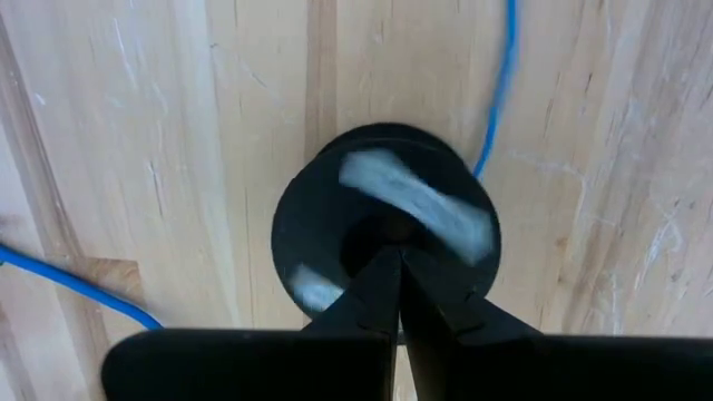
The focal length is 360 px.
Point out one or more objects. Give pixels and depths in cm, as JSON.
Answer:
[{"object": "puck", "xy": [383, 227], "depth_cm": 10.6}]

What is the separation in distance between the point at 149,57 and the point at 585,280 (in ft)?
0.60

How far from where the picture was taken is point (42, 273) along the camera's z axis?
6.14 inches

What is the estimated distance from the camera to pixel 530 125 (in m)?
0.12

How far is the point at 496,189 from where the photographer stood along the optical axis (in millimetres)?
132

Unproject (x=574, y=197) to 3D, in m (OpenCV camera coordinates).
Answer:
(0.078, -0.003, 0.130)

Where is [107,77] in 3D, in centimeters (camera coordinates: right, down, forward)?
(-9.1, -4.6, 12.9)

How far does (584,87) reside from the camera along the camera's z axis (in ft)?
0.39

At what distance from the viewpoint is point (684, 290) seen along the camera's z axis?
0.14 m

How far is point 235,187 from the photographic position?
0.455 ft

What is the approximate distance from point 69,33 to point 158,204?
2.60 inches

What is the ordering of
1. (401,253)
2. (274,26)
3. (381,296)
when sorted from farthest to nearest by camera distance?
(274,26) → (401,253) → (381,296)

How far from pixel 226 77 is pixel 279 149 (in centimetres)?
3.1

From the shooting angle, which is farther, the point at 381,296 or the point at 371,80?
the point at 371,80

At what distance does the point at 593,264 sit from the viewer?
13.8 cm

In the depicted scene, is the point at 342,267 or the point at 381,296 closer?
the point at 381,296

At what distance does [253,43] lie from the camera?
0.12 metres

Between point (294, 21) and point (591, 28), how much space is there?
0.311ft
